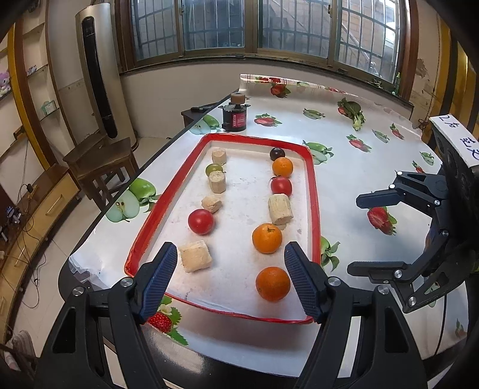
What's the red tomato at [200, 219]'s width?
a. 5.9 cm
b. 20.4 cm
c. 3.2 cm
d. 11.0 cm

c

Quick one: depth of the red label?
a. 40.6 cm
b. 67.2 cm
c. 24.6 cm
d. 14.9 cm

a

How far away from the viewer does the red-rimmed tray sit?
a. 18.4 cm
b. 8.4 cm
c. 40.0 cm
d. 3.9 cm

a

Along the viewing direction, how far away is the red tomato at [200, 219]?
a. 36.6 cm
b. 21.7 cm
c. 12.9 cm
d. 61.6 cm

b

